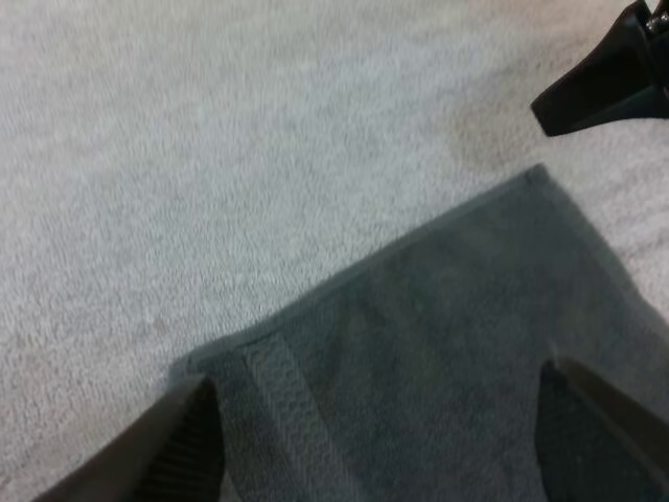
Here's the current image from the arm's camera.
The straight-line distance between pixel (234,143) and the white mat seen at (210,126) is 16mm.
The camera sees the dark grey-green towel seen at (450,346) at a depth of 300mm.
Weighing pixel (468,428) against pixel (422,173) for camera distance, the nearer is pixel (468,428).
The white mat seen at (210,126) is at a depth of 352mm.
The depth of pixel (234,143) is 352mm.
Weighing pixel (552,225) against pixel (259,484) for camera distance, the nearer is pixel (259,484).
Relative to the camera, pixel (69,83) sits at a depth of 341mm.
